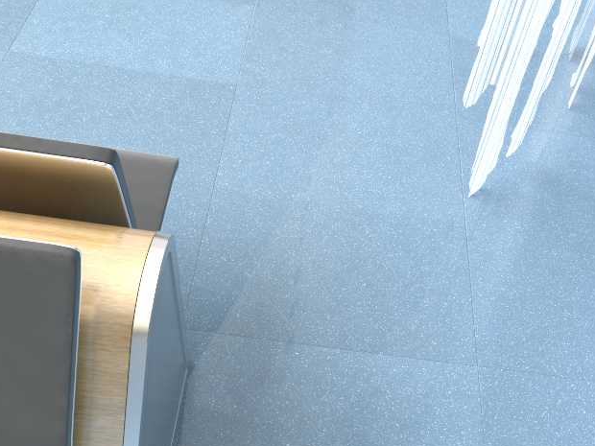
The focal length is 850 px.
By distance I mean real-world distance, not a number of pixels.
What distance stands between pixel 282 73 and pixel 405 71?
0.44 metres

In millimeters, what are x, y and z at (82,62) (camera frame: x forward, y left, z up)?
(2771, 696, 520)

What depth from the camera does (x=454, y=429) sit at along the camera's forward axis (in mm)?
2003

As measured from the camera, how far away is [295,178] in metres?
2.52

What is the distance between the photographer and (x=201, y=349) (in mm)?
2075

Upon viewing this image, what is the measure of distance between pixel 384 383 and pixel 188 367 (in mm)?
466

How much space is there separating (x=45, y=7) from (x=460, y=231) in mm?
1630

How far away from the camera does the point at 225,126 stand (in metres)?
2.64

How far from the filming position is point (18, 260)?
1.08 meters

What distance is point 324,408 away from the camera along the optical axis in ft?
6.58

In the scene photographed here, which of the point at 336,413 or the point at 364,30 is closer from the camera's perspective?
the point at 336,413

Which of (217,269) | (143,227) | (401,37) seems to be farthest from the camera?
(401,37)

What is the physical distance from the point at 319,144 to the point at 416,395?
35.6 inches

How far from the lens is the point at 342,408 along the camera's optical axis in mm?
2009

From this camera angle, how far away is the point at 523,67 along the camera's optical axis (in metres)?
2.24

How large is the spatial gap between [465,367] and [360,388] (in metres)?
0.28

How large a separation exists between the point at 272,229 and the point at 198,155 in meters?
0.36

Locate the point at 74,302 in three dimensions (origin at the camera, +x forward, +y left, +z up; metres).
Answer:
(1.10, 0.28, -0.10)

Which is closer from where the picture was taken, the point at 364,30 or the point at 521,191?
the point at 521,191

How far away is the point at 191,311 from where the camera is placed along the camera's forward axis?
2.15 m

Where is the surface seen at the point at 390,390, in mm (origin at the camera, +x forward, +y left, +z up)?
(2055, -222, -400)

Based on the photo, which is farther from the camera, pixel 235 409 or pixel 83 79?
pixel 83 79

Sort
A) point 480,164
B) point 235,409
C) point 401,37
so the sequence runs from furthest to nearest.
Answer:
point 401,37 > point 480,164 > point 235,409
